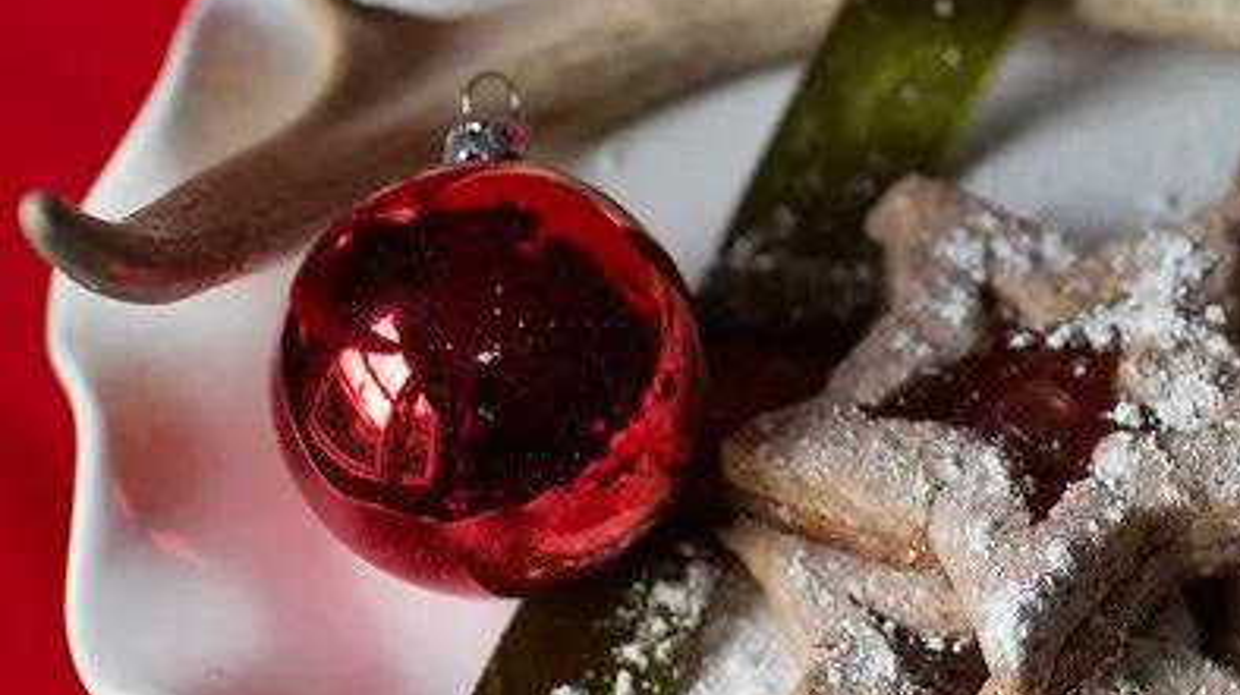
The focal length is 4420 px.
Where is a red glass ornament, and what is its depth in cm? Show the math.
Pixel: (489, 378)
Edge pixels: (439, 168), (539, 586)
Size in pixels = sqrt((539 - 439)**2 + (586 - 168)**2) = 430 px
Actual size ~ 5.1 cm
Depth = focal length * actual size / size in pixels = 4420 * 5.1 / 430 = 52.4 cm
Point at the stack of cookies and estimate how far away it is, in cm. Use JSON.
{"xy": [1115, 555], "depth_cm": 51.7}
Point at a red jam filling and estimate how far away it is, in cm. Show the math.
Pixel: (1021, 407)
Edge pixels: (904, 385), (1106, 426)
Size in pixels = sqrt((1106 - 904)**2 + (426 - 385)**2) = 206 px
Actual size ~ 2.5 cm
Depth = focal length * actual size / size in pixels = 4420 * 2.5 / 206 = 53.6 cm
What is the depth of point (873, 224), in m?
0.569
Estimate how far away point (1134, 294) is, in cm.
54.8
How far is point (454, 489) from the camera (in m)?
0.519
